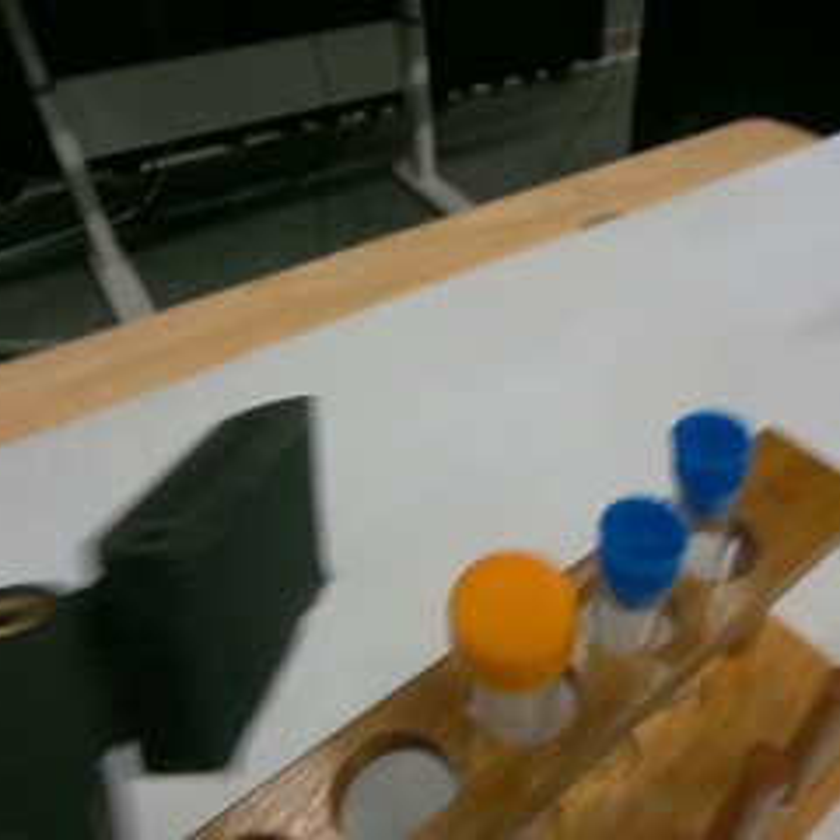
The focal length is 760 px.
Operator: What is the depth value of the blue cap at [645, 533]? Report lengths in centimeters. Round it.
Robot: about 14 centimeters
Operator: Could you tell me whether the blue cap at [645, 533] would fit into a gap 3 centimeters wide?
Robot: yes
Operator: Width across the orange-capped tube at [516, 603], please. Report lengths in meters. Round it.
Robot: about 0.02 meters
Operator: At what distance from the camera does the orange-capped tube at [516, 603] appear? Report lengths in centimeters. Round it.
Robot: about 12 centimeters
